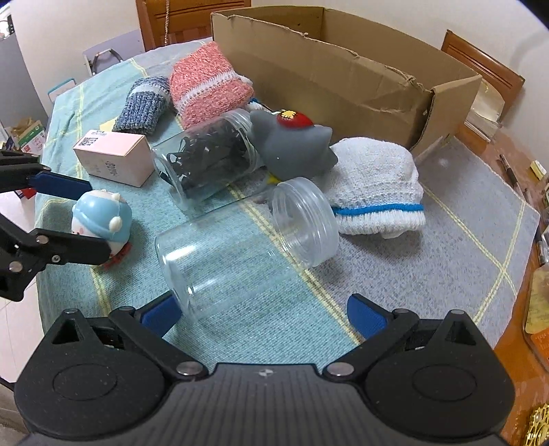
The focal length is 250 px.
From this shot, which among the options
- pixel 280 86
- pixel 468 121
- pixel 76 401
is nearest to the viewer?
pixel 76 401

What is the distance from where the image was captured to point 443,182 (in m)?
0.218

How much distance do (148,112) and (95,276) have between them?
17.3 cm

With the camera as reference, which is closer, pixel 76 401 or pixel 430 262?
pixel 76 401

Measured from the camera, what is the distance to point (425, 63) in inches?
9.41

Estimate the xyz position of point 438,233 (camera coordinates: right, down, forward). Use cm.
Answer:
(14.7, -0.2, 18.2)

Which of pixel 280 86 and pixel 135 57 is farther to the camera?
pixel 135 57

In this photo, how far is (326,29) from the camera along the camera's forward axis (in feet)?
1.084

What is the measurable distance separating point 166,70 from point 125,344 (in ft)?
1.447

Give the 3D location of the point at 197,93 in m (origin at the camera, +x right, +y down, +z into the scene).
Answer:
(-0.059, -0.122, 0.189)

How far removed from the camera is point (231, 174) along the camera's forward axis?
180 millimetres

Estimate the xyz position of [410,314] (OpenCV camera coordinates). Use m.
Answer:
(0.055, 0.030, 0.083)

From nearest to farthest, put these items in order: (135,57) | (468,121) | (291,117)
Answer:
(291,117)
(468,121)
(135,57)

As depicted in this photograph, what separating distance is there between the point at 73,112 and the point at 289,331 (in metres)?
0.443

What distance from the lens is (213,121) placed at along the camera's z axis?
6.95 inches

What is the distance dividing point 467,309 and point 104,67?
2.051 m

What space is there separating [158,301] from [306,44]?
208mm

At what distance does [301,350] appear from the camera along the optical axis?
0.137 meters

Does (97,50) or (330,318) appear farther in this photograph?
(97,50)

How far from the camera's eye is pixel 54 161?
229mm

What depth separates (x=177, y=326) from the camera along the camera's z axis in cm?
14.2

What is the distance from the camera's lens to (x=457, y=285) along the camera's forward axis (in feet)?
0.512

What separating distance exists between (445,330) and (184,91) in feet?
0.799
